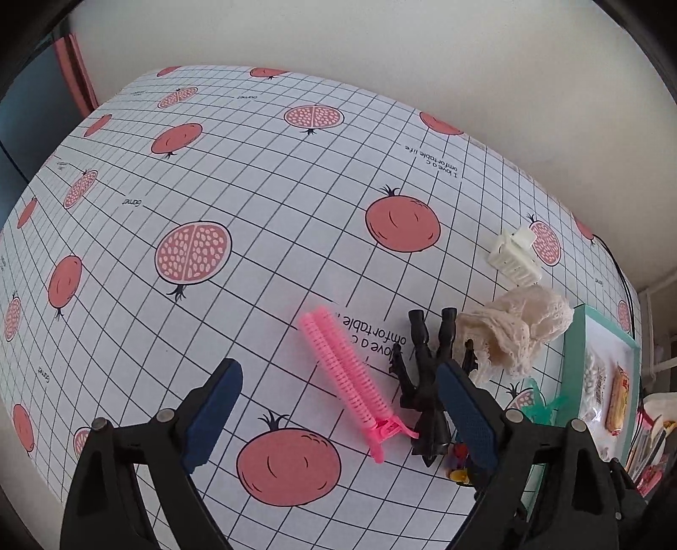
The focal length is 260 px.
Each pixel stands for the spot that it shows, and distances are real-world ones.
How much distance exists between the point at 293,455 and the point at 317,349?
7.7 cm

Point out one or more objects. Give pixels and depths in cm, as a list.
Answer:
- pomegranate-print tablecloth (254, 191): 21.7 cm

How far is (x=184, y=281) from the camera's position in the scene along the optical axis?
0.181 meters

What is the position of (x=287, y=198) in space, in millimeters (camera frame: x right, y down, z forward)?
(-42, -80, 217)

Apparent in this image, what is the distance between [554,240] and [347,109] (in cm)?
32.3

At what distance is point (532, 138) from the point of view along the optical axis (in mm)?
280

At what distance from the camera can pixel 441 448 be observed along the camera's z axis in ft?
0.434

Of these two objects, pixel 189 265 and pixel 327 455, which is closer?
pixel 327 455

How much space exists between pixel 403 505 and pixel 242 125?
41.0 cm

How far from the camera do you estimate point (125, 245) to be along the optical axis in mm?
187

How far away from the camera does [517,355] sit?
0.453 feet

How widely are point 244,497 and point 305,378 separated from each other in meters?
0.103

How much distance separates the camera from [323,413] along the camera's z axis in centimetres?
15.9

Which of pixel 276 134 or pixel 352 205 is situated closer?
pixel 352 205

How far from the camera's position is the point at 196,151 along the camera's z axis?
234 mm

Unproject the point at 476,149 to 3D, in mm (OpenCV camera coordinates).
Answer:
(195, -192, 280)

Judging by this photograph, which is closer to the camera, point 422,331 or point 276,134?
point 422,331

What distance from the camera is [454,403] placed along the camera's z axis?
0.085m
